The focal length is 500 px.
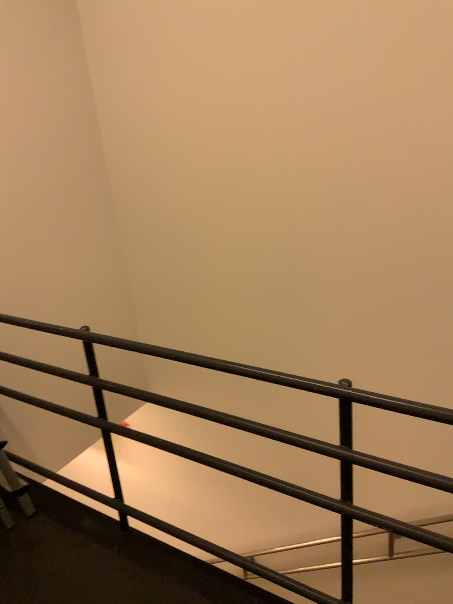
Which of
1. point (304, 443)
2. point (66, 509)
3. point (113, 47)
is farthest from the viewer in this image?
point (113, 47)

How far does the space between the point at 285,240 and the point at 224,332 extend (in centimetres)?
73

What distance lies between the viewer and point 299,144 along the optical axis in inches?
92.4

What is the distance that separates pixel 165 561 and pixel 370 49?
2162 millimetres

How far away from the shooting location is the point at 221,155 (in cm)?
260

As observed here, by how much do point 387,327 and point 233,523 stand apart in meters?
1.96

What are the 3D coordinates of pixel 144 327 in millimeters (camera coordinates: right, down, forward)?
(-539, 216, 3318)

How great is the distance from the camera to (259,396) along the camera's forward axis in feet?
10.1

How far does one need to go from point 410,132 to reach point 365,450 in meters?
1.65

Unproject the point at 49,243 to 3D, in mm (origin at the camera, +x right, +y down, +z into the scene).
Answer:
(-976, -290, 2781)

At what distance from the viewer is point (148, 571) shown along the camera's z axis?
184cm

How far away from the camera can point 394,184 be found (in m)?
2.18

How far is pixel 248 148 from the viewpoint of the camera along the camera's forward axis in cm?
251

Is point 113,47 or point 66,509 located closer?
point 66,509

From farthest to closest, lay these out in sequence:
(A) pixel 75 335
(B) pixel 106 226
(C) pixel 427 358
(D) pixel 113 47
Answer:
(B) pixel 106 226
(D) pixel 113 47
(C) pixel 427 358
(A) pixel 75 335

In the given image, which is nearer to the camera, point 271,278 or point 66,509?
point 66,509

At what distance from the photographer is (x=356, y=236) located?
236 centimetres

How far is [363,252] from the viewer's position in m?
2.37

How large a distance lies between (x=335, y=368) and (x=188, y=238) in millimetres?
1099

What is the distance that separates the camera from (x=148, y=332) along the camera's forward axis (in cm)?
331

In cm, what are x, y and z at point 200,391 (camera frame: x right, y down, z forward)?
(-16, 63, 329)

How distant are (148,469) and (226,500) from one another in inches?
31.0

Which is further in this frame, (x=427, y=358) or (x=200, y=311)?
(x=200, y=311)
